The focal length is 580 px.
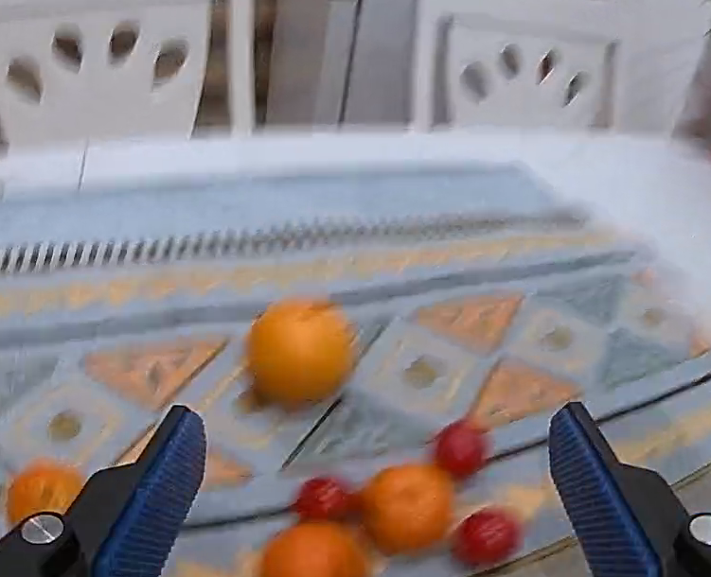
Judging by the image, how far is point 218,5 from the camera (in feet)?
2.06

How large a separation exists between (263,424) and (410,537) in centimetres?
10.1

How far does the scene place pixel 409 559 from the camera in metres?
0.25

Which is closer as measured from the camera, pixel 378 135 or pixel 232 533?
pixel 232 533

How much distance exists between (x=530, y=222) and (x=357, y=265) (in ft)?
0.57

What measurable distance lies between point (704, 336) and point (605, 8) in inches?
22.26

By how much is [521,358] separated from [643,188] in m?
0.38

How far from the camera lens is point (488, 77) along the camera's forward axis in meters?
0.72

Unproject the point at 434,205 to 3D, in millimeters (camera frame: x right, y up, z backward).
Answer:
(67, 71, -493)

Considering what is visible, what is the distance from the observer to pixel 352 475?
11.15 inches

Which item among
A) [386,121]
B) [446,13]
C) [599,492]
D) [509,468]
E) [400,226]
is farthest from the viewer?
[386,121]

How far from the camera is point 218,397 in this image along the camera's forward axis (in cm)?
30.4

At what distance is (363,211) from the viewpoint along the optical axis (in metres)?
0.47

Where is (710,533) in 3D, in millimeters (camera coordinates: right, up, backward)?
(51, -36, -68)

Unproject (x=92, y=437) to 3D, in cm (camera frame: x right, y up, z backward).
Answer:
(-13.4, -7.7, -27.1)

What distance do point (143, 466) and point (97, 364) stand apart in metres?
0.23

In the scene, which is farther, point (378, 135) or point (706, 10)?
point (706, 10)

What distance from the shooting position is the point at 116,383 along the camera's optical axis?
29.7 centimetres

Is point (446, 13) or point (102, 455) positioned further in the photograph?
point (446, 13)

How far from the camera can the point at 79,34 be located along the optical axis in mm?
569

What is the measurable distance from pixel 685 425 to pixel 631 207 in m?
0.31

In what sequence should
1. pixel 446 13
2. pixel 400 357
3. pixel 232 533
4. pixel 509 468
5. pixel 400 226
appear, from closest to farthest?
pixel 232 533, pixel 509 468, pixel 400 357, pixel 400 226, pixel 446 13

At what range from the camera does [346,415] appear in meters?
0.31
